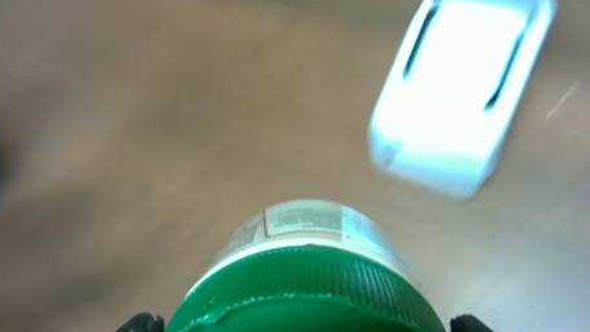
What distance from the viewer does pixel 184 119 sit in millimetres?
457

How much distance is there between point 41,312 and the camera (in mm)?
390

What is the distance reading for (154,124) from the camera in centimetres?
46.6

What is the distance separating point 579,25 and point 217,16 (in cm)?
38.6

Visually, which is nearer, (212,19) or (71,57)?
(212,19)

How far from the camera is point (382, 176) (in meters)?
0.350

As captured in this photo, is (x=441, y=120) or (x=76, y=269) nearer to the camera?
(x=441, y=120)

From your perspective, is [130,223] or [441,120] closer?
[441,120]

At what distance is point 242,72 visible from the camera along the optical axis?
0.464 meters

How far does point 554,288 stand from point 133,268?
0.343m

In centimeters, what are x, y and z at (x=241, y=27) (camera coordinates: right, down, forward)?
(-6.3, -16.2, 50.2)

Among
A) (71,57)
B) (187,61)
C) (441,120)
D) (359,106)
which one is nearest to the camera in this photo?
(441,120)

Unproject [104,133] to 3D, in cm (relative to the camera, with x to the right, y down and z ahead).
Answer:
(-21.5, -3.7, 48.4)

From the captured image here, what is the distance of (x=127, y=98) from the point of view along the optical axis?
502 millimetres

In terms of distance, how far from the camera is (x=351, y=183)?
35.6 cm

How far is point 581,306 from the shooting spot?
259 millimetres

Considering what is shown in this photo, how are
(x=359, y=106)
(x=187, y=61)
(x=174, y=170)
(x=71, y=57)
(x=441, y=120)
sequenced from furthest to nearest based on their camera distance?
(x=71, y=57) > (x=187, y=61) > (x=174, y=170) > (x=359, y=106) > (x=441, y=120)

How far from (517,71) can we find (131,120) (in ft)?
1.286

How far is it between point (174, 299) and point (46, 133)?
0.297 metres

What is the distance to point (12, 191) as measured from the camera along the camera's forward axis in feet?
1.587

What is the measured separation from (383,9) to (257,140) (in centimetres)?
18.8

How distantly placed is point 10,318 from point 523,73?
0.487 m

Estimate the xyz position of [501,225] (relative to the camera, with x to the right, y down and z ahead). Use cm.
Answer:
(15.4, 4.4, 30.0)
